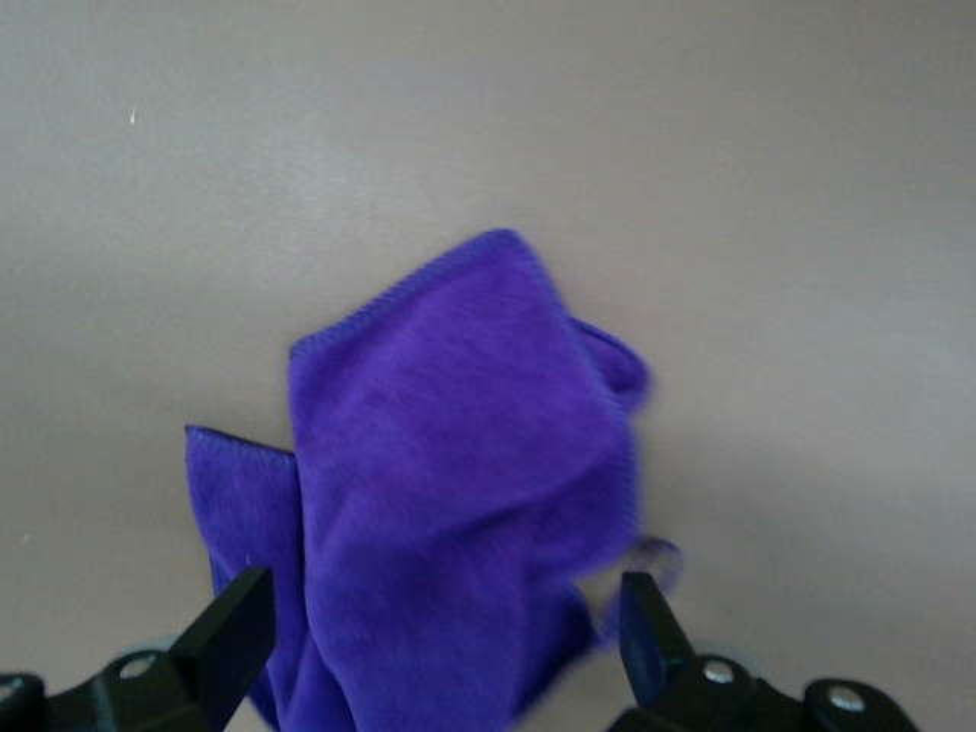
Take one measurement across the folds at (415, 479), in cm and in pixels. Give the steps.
True size ≈ 16.1 cm
Edges: (324, 329), (543, 690)
Apparent size = √((543 - 324)² + (690 - 329)²) = 422 px
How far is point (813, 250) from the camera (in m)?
0.21
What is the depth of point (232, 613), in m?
0.13
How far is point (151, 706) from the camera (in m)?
0.10
